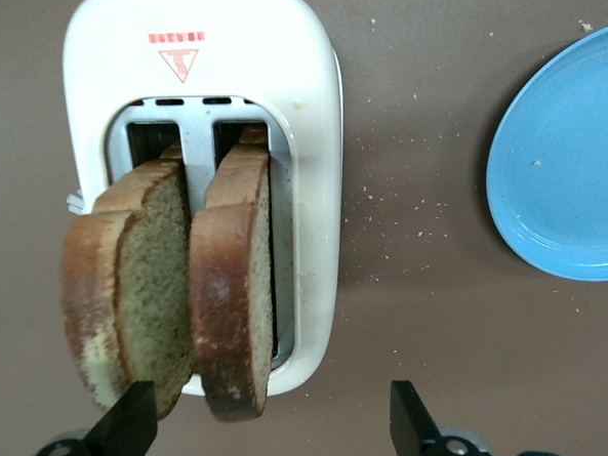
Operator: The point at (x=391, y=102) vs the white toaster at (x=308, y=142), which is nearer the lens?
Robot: The white toaster at (x=308, y=142) is closer.
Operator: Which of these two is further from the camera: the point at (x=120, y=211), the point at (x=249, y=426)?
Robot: My answer is the point at (x=249, y=426).
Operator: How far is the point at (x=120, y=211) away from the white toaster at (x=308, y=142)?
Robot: 83 mm
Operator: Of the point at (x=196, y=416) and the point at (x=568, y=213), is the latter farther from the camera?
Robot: no
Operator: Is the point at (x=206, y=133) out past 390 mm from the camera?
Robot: no
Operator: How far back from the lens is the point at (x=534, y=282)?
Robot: Approximately 363 mm.
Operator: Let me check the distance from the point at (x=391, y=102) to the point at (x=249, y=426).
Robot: Straight line: 373 mm.
